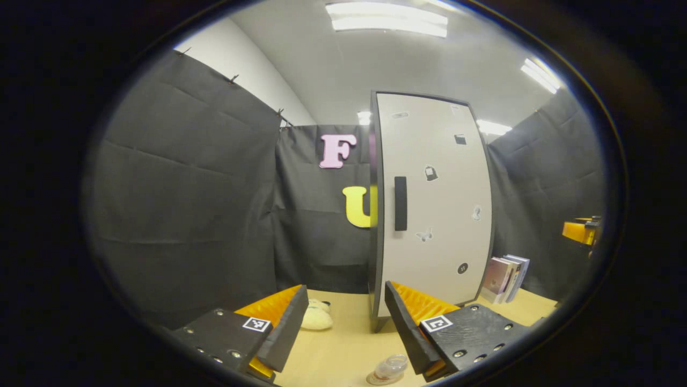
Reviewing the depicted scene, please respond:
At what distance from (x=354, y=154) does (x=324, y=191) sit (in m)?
0.463

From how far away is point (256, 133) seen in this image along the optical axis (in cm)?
103.5

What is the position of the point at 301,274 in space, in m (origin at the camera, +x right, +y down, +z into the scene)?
(-0.320, 0.680, 1.167)

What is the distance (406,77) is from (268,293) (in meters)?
3.227

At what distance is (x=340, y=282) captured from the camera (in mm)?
1147

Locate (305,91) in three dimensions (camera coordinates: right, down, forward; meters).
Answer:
(-0.647, -2.031, 2.366)

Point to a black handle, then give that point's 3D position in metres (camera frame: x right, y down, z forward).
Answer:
(400,203), at (0.176, 0.025, 0.505)

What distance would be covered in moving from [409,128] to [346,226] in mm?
909

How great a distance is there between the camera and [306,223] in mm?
1227

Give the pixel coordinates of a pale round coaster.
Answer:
(377, 380)

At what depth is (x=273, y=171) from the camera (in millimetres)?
1251

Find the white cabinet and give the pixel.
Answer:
(435,204)

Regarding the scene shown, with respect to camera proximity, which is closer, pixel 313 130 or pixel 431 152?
pixel 431 152

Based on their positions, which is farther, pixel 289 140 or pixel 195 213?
pixel 289 140

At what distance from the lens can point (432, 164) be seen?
520 mm

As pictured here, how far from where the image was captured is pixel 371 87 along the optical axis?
86.84 inches

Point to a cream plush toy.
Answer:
(316, 318)

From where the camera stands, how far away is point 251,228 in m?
0.955

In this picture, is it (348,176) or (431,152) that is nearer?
(431,152)

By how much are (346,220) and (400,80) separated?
242.3cm

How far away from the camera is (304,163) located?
1339mm
